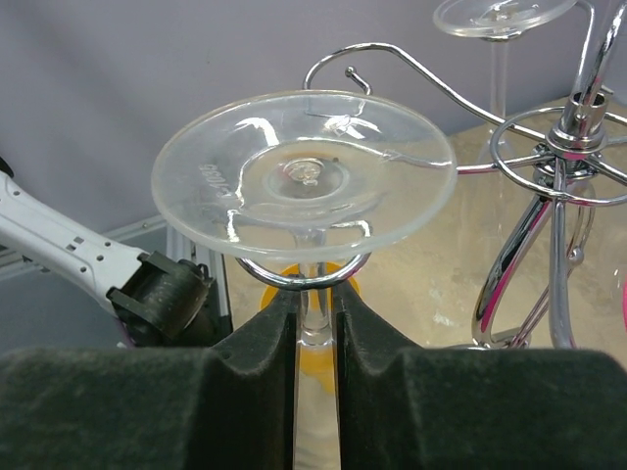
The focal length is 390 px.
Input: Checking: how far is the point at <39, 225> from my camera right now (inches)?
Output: 14.9 in
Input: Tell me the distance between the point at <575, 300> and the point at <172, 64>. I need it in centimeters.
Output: 59.7 cm
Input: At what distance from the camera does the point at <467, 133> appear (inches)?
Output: 26.5 in
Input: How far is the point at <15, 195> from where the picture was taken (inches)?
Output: 15.1 in
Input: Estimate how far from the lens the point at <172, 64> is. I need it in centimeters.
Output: 53.5 cm
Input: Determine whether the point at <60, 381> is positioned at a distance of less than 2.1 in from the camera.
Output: yes
